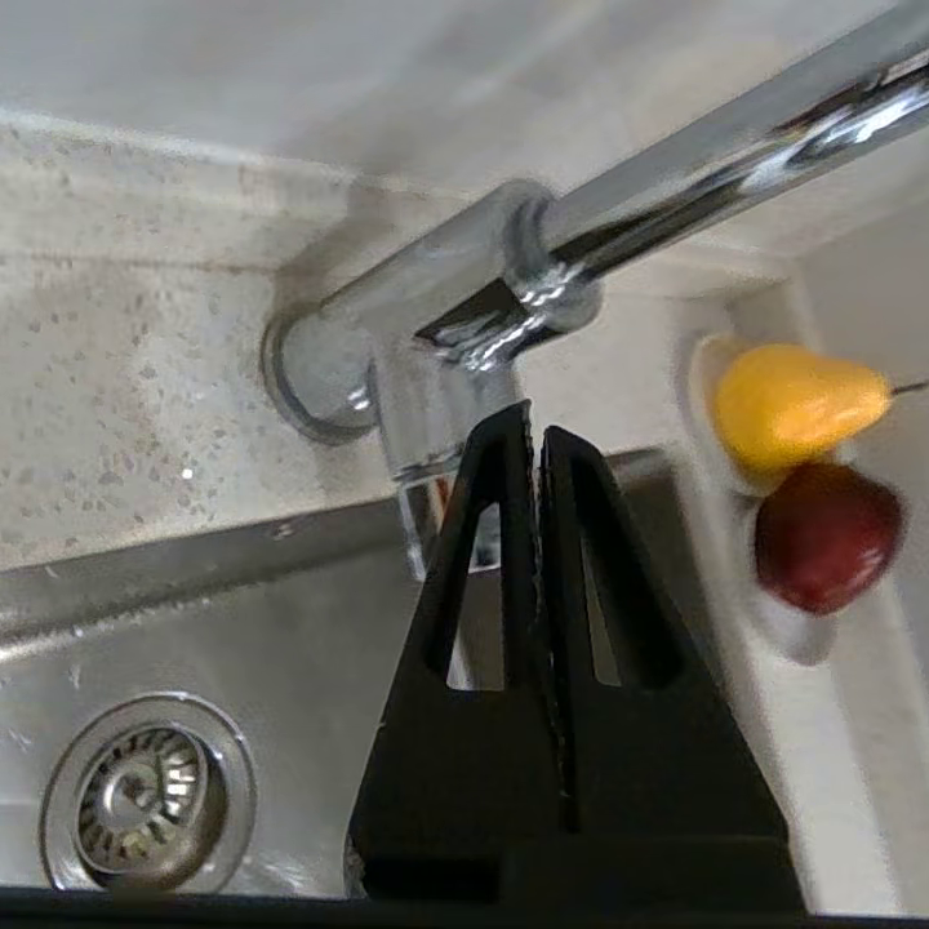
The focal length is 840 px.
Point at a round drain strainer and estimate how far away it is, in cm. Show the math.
Position in the image: (149, 810)
Endpoints: (49, 791), (251, 795)
Apparent size = sqrt((251 - 49)^2 + (795 - 791)^2) = 202 px
Real size ≈ 10.7 cm
Distance = focal length * real size / apparent size = 840 * 10.7 / 202 = 44.5 cm
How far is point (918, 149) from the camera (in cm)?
42.0
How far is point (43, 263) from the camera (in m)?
0.25
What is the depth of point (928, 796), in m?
0.53
